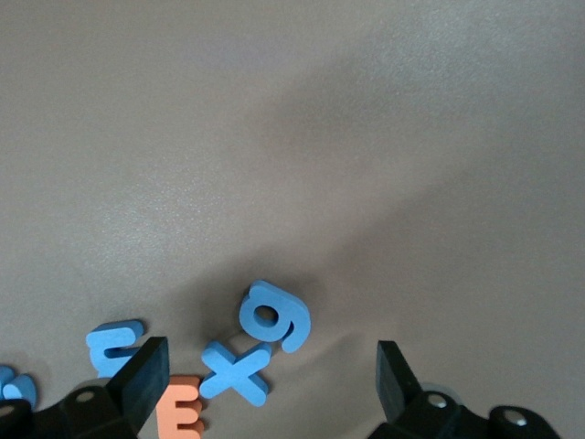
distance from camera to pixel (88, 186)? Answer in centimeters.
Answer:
Maybe 15.8 centimeters.
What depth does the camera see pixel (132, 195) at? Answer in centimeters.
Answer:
About 15.9 centimeters from the camera.
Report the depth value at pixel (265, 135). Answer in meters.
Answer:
Pixel (265, 135) sits about 0.153 meters away.
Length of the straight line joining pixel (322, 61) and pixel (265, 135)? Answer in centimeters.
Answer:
The distance is about 3.9 centimeters.
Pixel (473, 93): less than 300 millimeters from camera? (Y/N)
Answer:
Y
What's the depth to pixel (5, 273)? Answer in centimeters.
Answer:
The depth is 16.5 centimeters.
